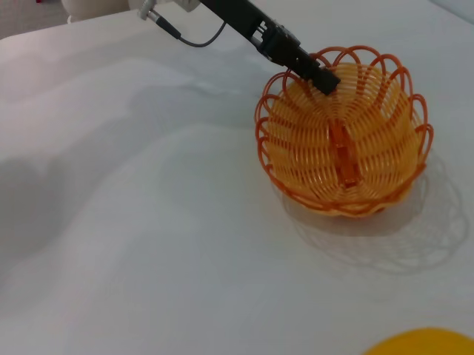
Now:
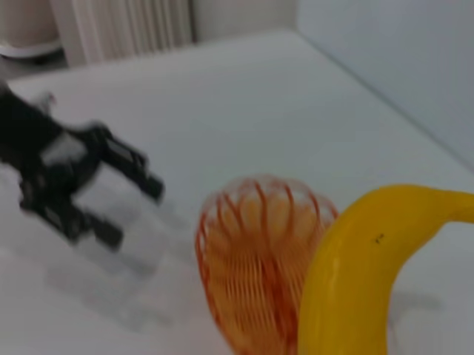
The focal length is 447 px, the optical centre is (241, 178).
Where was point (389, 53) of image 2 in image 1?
out of view
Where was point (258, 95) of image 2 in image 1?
[321, 11]
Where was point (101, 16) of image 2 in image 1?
out of view
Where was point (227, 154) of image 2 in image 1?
hidden
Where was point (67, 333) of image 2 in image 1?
[153, 189]
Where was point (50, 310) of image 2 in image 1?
[138, 174]
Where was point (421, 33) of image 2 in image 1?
out of view
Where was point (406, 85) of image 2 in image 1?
out of view
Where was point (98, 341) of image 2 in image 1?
[181, 194]
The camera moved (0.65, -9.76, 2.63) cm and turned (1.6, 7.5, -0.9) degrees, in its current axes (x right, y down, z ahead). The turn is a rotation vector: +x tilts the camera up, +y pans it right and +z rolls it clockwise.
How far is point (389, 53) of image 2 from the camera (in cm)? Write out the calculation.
Match in image 1: out of view, so can't triangulate
Depth ≈ 55.5 cm
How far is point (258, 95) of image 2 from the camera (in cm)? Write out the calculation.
Match in image 1: (321, 11)
Lens distortion: small
Corrected for the turn = (321, 11) rotated by (-1.6, -7.5, 0.9) degrees = (264, 28)
Shift in y = 28 - 95 = -67 px
Pixels from centre = 28 - 178 = -150 px
Depth = (focal length * move down - pixels from centre * move ahead) / shift = (447 * (-9.76) - (-150) * 2.63) / (-67) = (-4362.72 - (-394.5)) / (-67) = -3968.22 / (-67) = 59.2 cm
